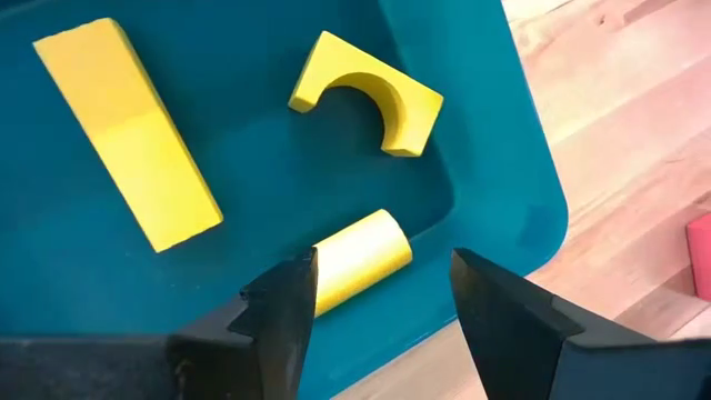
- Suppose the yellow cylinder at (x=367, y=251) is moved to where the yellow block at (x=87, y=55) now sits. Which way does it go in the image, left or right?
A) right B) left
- B) left
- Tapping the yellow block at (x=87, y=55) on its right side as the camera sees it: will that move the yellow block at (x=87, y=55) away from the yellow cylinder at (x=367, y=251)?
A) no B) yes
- B) yes
